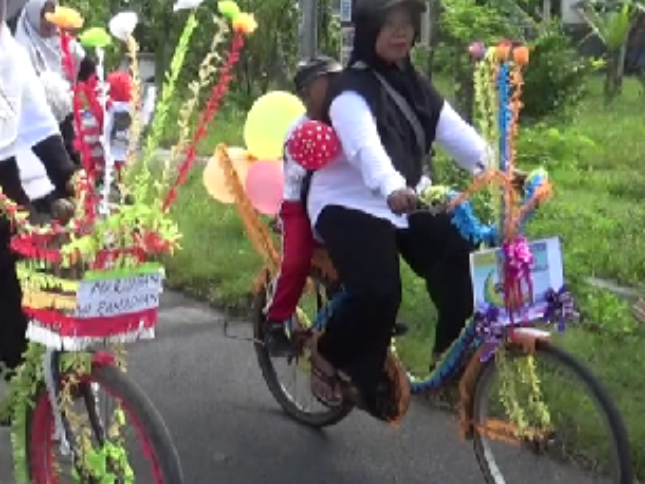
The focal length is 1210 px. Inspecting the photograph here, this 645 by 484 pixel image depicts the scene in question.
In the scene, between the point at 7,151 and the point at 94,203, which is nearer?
the point at 94,203

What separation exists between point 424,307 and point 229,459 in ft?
6.29

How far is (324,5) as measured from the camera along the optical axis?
1484 centimetres

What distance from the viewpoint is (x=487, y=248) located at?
4.14 m

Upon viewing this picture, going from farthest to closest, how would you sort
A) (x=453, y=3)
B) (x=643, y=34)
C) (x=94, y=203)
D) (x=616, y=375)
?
(x=643, y=34), (x=453, y=3), (x=616, y=375), (x=94, y=203)

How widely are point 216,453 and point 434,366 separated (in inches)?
36.9

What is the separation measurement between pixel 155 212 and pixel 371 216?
129 cm

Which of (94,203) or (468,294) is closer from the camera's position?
(94,203)

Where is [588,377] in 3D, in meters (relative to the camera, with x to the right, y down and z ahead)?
(0.82, 0.42, 3.93)

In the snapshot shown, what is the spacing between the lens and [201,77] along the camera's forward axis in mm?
3599

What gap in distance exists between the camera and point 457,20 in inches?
576

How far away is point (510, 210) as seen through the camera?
4050mm

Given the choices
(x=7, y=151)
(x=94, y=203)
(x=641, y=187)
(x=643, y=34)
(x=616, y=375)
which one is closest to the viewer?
(x=94, y=203)

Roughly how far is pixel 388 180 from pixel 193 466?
141cm

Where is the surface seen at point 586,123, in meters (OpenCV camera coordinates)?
(3.28, -1.49, 15.56)

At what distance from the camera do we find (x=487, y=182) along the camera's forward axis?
4061 millimetres

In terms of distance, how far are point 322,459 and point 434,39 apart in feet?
46.3

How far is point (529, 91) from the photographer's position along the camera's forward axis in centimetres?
1552

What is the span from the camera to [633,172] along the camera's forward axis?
37.2ft

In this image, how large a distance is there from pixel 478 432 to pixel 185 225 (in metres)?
4.60

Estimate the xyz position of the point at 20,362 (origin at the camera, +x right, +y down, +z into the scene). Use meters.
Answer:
(-0.99, 0.40, 3.89)

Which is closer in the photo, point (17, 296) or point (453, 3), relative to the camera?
point (17, 296)

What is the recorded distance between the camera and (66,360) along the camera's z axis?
11.8ft
